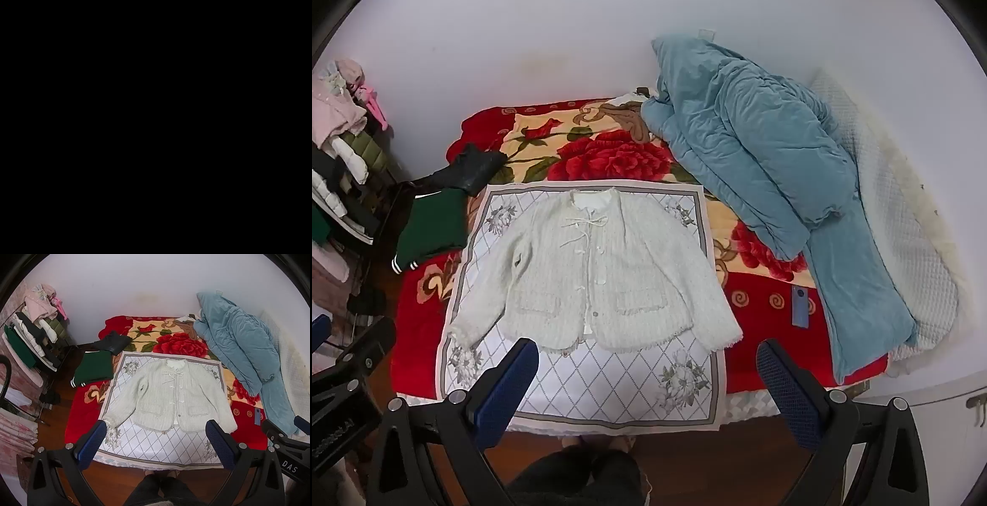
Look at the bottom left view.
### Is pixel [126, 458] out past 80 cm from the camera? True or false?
false

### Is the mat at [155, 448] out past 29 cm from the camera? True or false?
true

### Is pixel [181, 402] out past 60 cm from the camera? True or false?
true

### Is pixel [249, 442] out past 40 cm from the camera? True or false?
true

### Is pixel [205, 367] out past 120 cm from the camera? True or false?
false

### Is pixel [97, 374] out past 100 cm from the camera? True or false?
false

